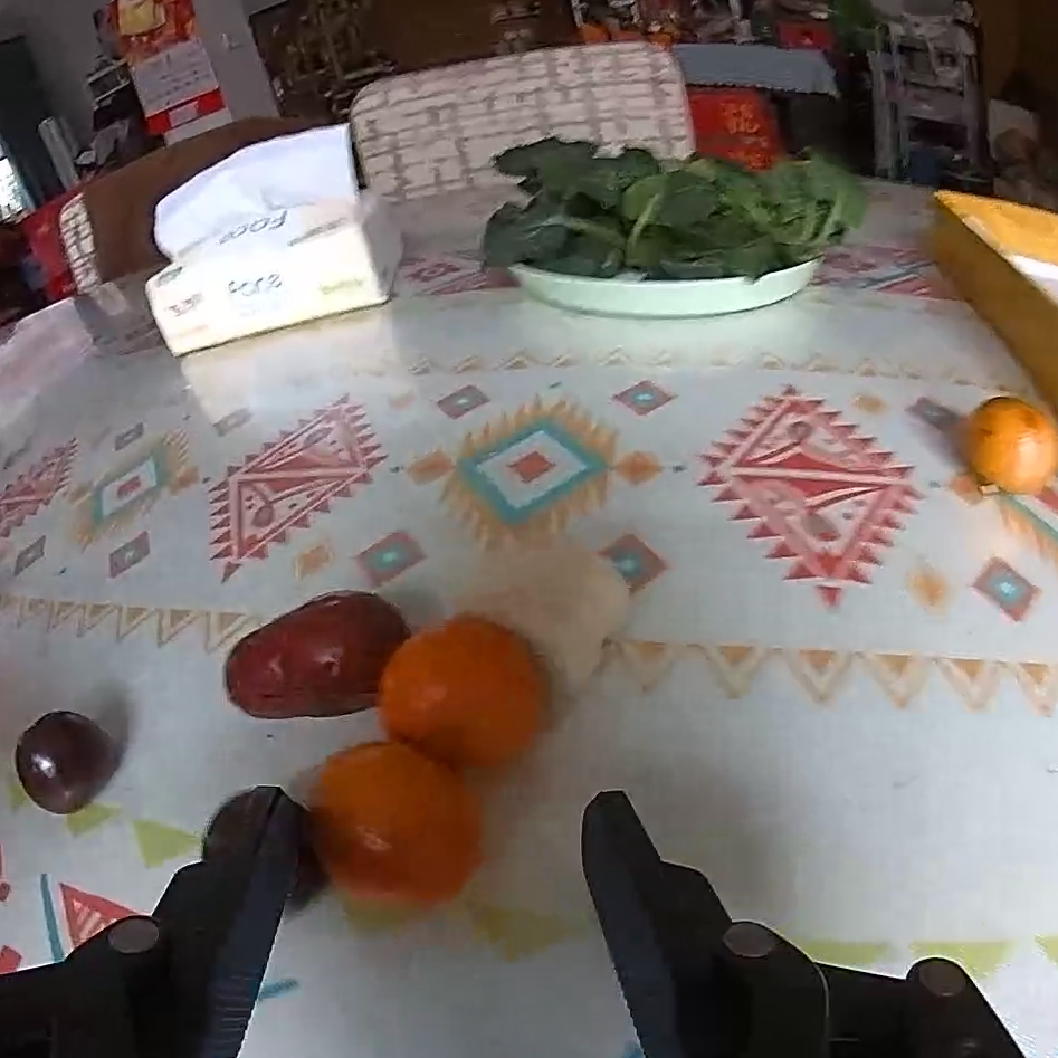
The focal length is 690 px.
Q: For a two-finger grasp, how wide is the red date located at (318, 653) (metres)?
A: 0.027
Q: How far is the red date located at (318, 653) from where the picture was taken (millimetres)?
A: 152
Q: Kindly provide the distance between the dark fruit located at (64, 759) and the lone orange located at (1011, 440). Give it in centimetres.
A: 28.3
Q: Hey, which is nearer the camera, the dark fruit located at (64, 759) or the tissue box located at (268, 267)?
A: dark fruit
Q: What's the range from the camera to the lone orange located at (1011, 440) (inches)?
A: 5.7
